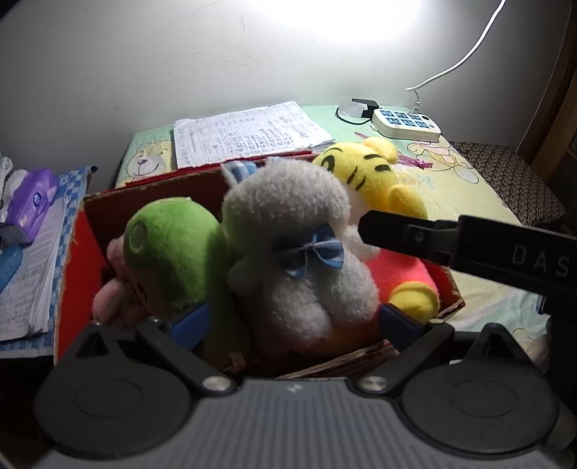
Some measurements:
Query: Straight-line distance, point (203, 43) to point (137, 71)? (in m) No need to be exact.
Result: 0.15 m
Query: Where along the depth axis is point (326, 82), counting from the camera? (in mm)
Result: 573 mm
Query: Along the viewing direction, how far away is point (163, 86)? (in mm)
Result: 455 mm
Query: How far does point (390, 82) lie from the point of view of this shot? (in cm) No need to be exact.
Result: 61 cm
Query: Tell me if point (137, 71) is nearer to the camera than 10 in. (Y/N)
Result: N
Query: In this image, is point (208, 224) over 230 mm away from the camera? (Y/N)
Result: N
